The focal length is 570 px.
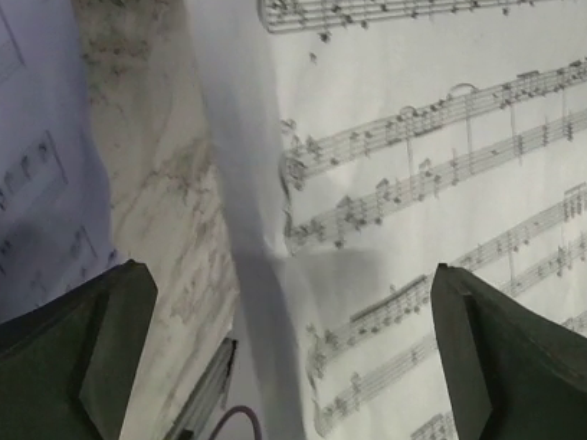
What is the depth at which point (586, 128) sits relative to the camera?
21.6 cm

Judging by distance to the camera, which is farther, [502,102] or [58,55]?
[502,102]

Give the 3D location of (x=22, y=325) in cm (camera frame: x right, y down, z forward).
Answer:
(-4.8, 1.9, 10.1)

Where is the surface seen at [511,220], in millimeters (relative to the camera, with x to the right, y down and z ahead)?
(76, 0, 195)

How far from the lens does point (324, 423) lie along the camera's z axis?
0.499 ft

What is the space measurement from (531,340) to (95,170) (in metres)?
0.132

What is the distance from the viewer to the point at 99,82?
0.161 metres

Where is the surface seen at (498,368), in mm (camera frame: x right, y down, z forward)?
(36, 26, 97)

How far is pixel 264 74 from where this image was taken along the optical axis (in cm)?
12.1

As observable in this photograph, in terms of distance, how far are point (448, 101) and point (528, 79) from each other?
0.148 feet

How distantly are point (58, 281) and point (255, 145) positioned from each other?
0.253 ft

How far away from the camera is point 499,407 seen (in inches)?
3.78

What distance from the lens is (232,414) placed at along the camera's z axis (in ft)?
2.364

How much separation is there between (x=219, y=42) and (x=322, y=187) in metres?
0.042

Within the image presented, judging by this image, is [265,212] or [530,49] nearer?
[265,212]

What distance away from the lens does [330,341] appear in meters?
0.149

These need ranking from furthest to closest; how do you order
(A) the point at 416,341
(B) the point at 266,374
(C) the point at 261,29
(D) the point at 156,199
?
(D) the point at 156,199 → (A) the point at 416,341 → (B) the point at 266,374 → (C) the point at 261,29

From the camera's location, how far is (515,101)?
18.5cm

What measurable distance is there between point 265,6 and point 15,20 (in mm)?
50

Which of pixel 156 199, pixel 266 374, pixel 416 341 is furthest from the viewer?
pixel 156 199

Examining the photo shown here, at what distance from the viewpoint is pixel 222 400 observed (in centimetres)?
70.4

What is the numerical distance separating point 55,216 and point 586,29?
19.6cm

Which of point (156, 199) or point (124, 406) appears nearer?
point (124, 406)
